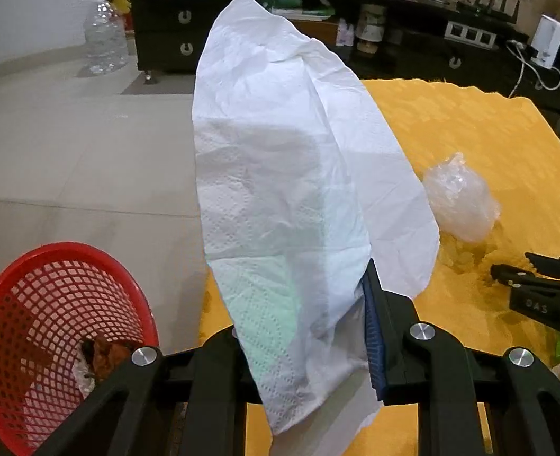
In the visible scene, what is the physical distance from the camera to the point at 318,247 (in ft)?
0.32

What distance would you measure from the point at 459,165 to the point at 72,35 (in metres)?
2.20

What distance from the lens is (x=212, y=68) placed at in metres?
0.10

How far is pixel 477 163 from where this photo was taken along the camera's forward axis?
376mm

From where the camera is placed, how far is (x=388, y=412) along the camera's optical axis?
7.74 inches

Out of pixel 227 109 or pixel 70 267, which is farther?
pixel 70 267

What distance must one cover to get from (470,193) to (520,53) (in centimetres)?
130.9

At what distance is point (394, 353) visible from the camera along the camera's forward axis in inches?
2.80

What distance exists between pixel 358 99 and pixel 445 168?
17.2 cm

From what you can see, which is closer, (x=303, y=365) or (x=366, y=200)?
(x=303, y=365)

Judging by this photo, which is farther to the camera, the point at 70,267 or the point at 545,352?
the point at 70,267

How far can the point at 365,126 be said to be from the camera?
0.417 feet

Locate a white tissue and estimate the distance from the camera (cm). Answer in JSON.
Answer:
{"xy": [287, 187], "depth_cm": 9.6}

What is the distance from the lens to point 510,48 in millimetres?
965

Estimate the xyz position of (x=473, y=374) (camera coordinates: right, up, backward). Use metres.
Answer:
(0.044, -0.037, -0.063)

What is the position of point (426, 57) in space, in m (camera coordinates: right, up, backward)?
(0.556, 0.658, -1.047)

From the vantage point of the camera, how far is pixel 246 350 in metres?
0.07

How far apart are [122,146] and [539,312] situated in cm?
114.7

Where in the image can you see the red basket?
[28, 315]
